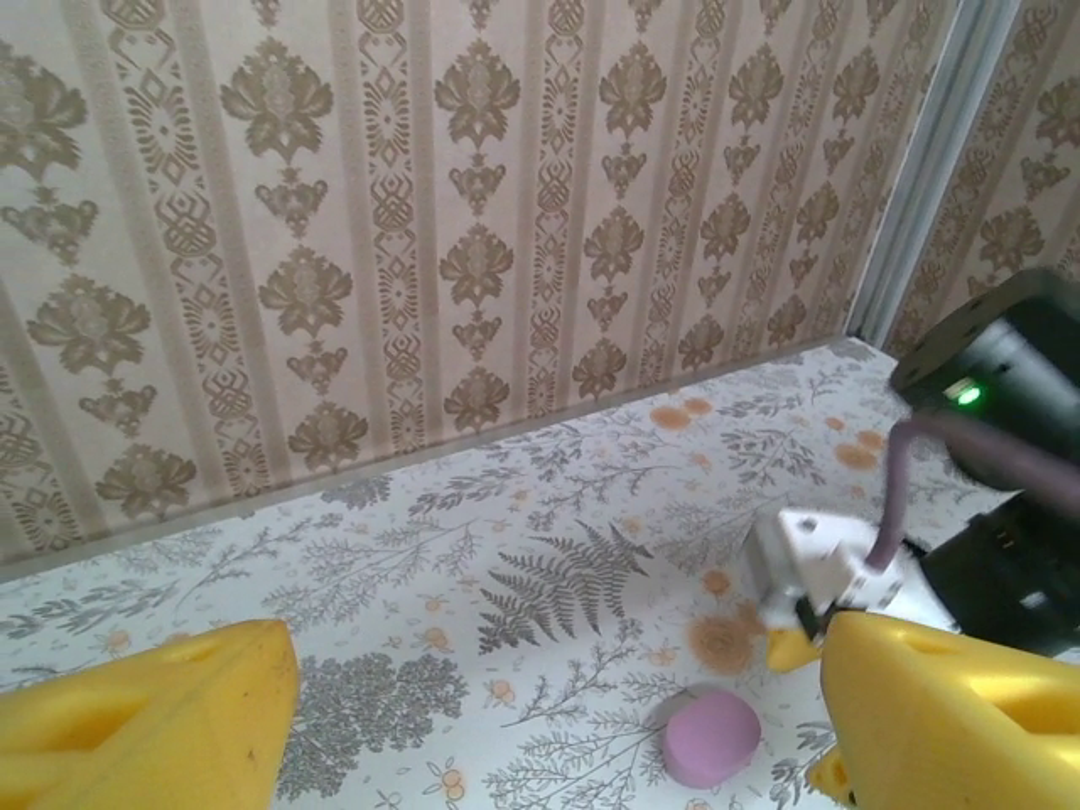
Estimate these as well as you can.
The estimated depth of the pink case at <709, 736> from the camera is 0.370 m.
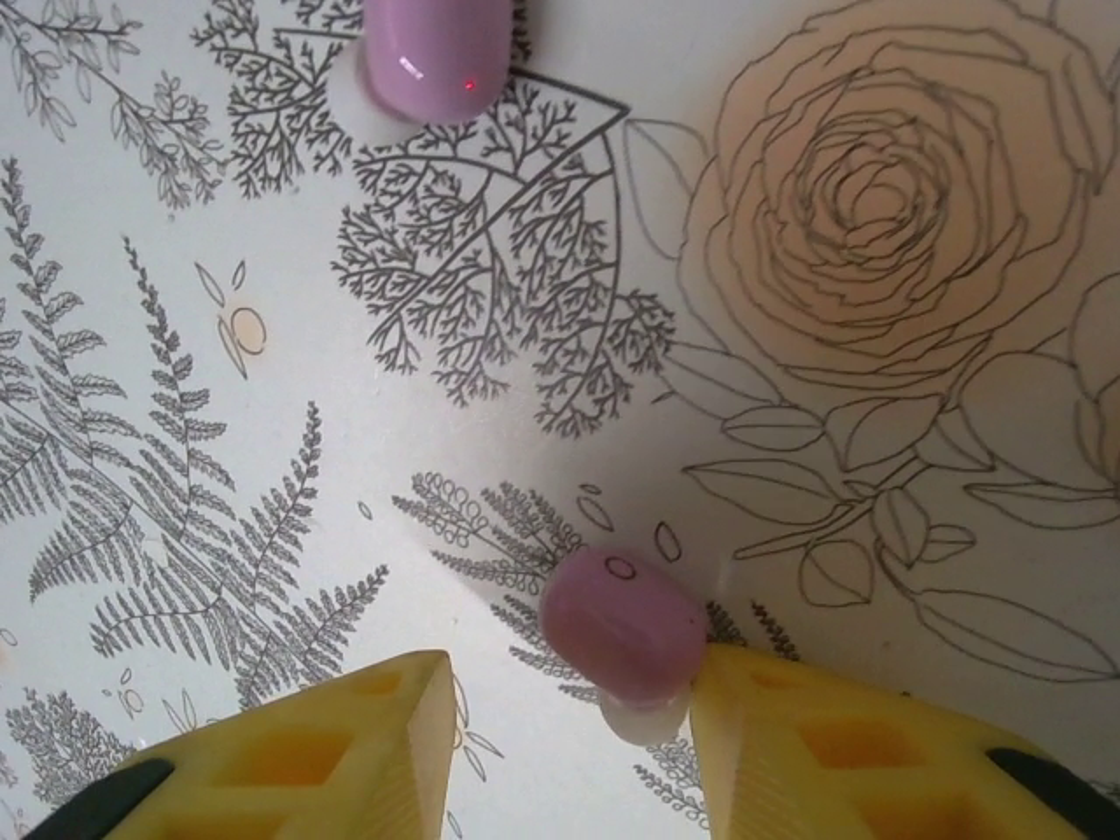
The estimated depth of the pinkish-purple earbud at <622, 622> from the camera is 0.084 m.
